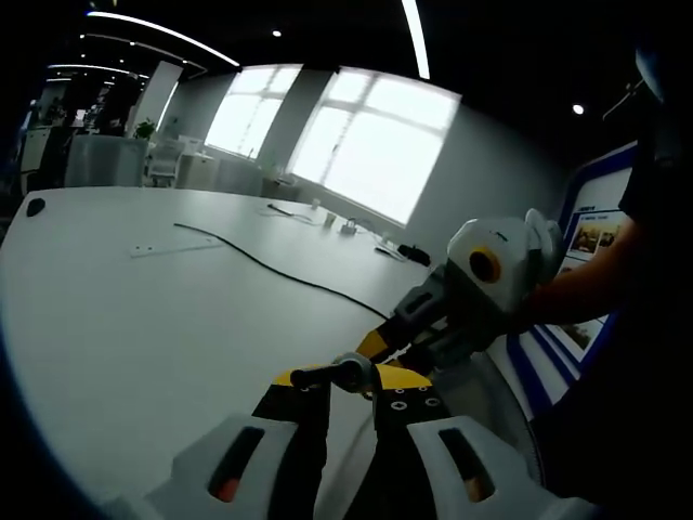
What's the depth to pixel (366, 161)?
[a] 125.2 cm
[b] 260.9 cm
b
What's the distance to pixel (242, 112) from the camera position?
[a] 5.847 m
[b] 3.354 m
b
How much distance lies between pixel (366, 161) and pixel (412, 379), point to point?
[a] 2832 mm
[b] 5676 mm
a
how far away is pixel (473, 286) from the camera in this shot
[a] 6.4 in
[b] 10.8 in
a
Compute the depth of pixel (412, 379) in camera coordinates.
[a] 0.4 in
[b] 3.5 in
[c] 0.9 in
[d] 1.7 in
b
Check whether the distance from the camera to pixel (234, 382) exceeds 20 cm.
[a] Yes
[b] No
a
